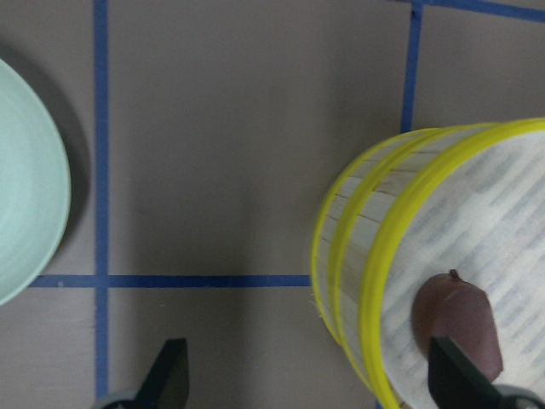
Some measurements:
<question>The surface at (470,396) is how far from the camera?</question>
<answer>About 114 mm</answer>
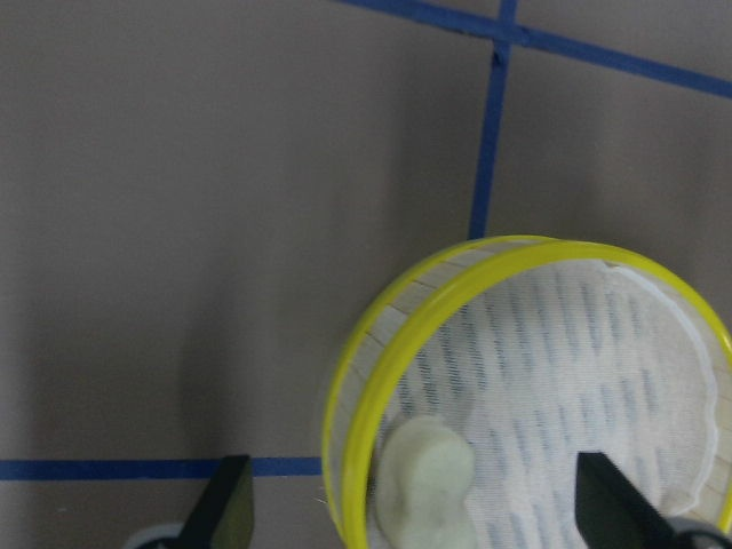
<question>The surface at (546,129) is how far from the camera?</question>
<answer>About 308 mm</answer>
